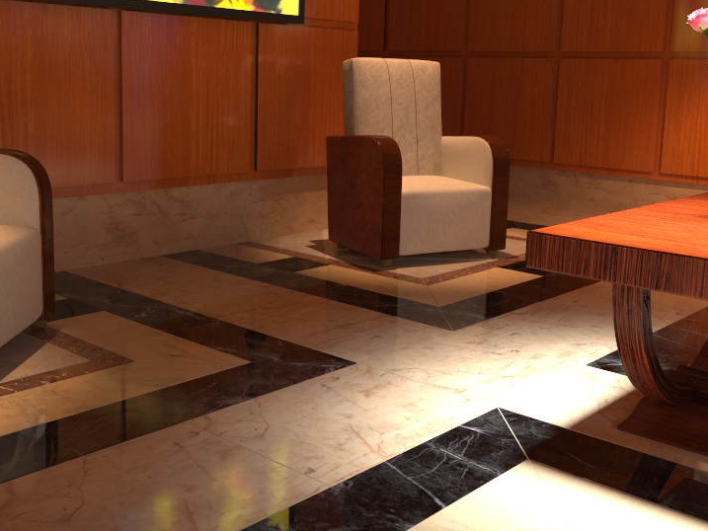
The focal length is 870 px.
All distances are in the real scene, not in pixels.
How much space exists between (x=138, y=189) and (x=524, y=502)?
2661mm

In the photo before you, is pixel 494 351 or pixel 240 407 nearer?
pixel 240 407

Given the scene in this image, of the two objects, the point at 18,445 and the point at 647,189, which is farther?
the point at 647,189

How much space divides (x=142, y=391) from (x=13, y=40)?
1757 mm

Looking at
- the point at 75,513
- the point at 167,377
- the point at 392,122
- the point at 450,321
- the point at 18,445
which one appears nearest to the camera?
the point at 75,513

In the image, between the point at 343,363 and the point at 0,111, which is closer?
the point at 343,363

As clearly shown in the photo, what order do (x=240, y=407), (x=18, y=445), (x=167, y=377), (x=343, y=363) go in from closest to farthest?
(x=18, y=445)
(x=240, y=407)
(x=167, y=377)
(x=343, y=363)

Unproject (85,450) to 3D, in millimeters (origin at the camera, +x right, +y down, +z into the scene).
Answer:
(-616, 423, 2037)

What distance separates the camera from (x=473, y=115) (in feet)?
22.1

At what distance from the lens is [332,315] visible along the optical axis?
3.22 m

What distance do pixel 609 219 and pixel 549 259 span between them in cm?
32

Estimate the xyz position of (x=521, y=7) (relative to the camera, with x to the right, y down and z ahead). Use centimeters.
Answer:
(124, -190, 633)

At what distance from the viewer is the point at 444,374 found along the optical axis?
8.60ft

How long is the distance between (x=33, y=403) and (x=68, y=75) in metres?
1.77

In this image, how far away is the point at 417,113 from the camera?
445 centimetres

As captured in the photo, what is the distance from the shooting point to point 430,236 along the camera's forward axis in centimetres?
411

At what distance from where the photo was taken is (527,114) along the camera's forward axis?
6.43 meters

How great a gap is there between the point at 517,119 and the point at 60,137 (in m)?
3.81

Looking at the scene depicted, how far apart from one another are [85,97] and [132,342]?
1.36m

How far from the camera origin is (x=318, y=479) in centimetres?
193

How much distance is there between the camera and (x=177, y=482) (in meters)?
1.90

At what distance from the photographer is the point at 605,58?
5.99m

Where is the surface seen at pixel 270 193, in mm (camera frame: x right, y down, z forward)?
(-446, -381, 4635)
